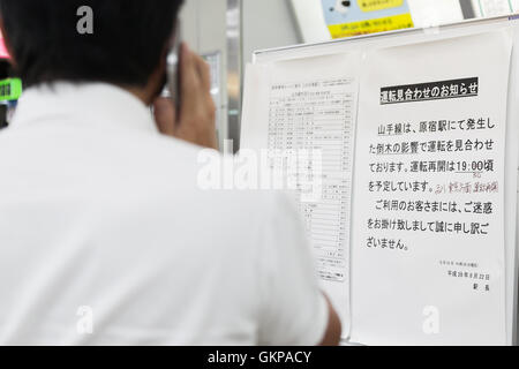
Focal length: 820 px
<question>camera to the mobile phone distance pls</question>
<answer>1112 mm</answer>
